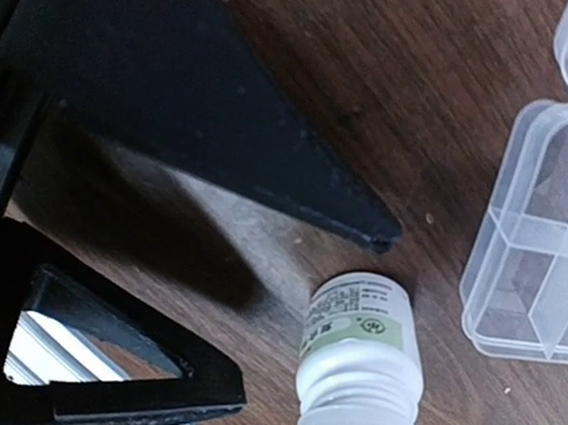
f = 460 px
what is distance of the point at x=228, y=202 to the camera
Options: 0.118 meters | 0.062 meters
0.118 meters
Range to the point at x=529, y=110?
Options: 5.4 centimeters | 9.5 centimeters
9.5 centimeters
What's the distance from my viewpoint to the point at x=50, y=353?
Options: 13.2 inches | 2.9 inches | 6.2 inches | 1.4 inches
6.2 inches
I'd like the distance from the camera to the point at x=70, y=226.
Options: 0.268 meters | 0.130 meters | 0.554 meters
0.130 meters
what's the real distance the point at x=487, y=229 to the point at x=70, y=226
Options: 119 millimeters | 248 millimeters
119 millimeters
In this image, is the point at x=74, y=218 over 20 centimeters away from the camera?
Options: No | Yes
No
